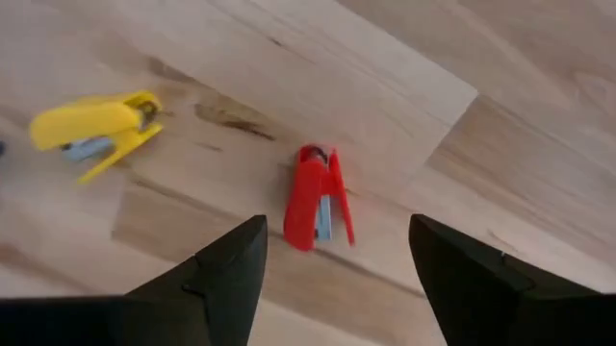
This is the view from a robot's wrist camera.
Sideways direction to move the gripper away from the yellow stapler located at (x=91, y=130)?
Answer:
right
Which horizontal direction in the frame leads the yellow stapler located at (x=91, y=130) to the small red stapler located at (x=318, y=196)?
Answer:
right
To move away from the yellow stapler located at (x=91, y=130), should the gripper go up or down in the image?
Answer:
down
